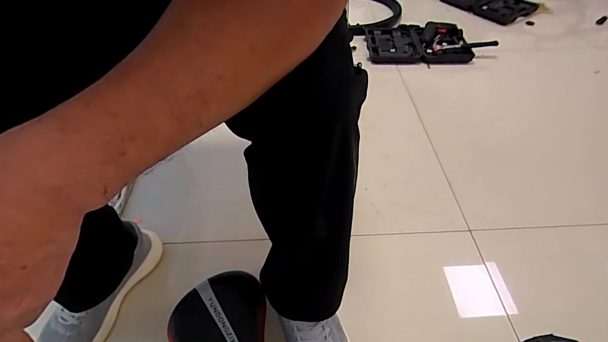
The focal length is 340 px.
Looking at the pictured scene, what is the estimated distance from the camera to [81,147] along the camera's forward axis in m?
0.180

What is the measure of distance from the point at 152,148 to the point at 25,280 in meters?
0.101

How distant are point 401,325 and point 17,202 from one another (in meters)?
0.772

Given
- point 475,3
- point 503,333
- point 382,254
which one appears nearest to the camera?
point 503,333

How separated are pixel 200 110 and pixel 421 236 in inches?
28.32

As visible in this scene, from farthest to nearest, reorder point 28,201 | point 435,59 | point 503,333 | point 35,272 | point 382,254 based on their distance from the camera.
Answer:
point 435,59 → point 382,254 → point 503,333 → point 35,272 → point 28,201

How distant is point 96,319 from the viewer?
1.948 feet

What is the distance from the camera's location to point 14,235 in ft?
0.578

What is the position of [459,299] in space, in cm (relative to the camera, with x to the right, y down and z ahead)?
(32.8, 27.0, 71.1)

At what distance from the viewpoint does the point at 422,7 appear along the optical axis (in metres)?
1.709

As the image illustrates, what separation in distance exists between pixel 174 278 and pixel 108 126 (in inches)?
30.64

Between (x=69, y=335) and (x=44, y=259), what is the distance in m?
0.482

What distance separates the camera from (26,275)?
0.629 ft

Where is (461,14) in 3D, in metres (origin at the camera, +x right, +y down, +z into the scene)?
(0.707, -0.700, 1.514)

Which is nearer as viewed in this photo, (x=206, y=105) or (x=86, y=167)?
(x=86, y=167)

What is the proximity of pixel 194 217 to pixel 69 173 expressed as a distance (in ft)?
2.546

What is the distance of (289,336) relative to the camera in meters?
0.546

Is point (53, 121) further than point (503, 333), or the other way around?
point (503, 333)

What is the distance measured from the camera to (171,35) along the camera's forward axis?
199 mm

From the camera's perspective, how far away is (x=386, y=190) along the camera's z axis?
0.870 m

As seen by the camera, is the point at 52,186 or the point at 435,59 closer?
the point at 52,186

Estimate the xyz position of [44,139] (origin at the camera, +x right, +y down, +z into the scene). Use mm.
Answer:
(-133, -16, 174)

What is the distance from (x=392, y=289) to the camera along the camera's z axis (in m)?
0.805
